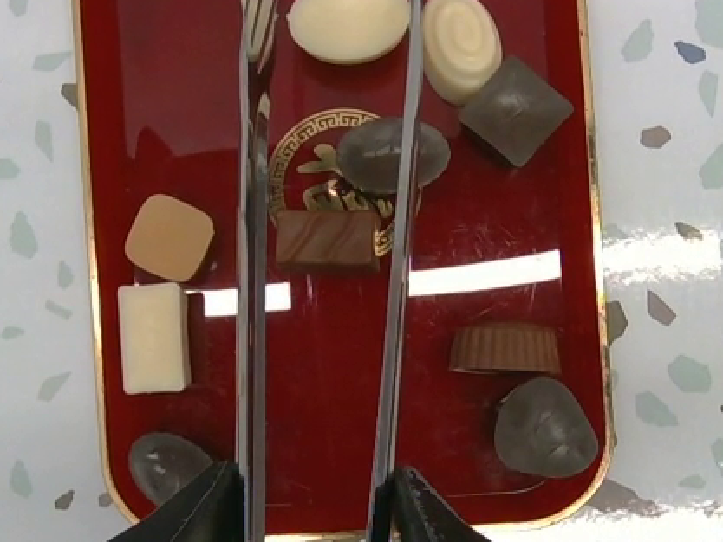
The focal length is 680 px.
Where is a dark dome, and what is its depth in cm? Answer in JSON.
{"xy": [545, 425], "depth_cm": 21.4}
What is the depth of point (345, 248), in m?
0.221
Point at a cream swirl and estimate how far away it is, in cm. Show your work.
Pixel: (460, 47)
Edges: (425, 47), (501, 47)
Span in the image = 501 - 425 = 76 px
True span ≈ 2.5 cm
Distance from the camera = focal length × true span / span in the image = 680 × 2.5 / 76 = 22.4 cm
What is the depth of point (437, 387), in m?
0.236
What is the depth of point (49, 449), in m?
0.247
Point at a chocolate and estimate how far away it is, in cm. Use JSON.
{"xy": [326, 239], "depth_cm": 22.2}
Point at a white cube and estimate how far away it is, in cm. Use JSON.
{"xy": [156, 335], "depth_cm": 22.4}
